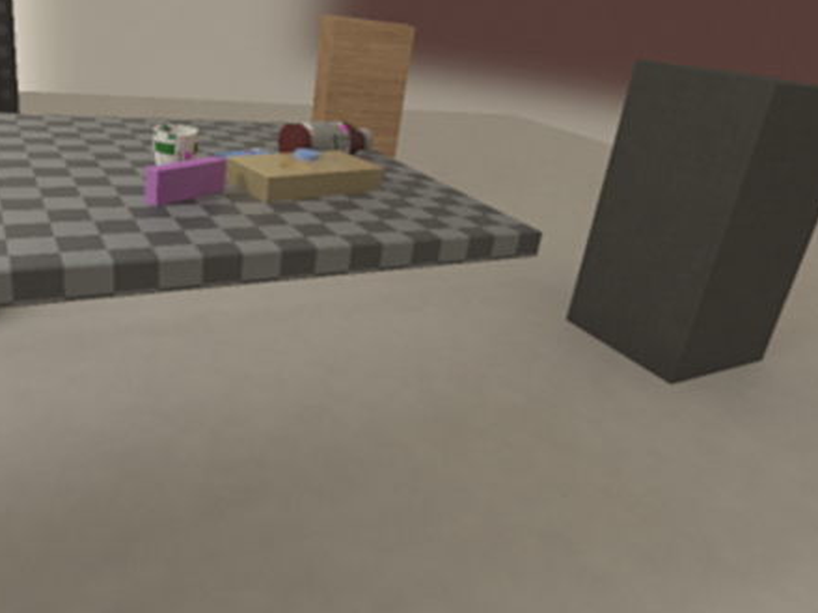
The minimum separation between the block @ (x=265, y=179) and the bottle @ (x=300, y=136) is 0.021 metres.
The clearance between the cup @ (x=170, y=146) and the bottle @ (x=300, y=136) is 0.138 metres.
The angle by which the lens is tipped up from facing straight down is 65 degrees.
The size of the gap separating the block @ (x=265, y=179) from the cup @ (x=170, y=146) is 0.032 metres.
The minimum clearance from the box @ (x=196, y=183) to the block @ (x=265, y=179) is 0.023 metres.
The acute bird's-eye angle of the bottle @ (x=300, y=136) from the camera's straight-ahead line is 39 degrees.
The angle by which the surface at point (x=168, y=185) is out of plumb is 0 degrees.
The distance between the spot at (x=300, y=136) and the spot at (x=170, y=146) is 0.177 metres.
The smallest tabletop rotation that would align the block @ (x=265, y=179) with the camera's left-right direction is 45 degrees.
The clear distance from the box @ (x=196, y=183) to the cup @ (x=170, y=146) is 0.032 metres.
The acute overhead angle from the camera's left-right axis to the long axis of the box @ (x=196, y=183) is 61 degrees.
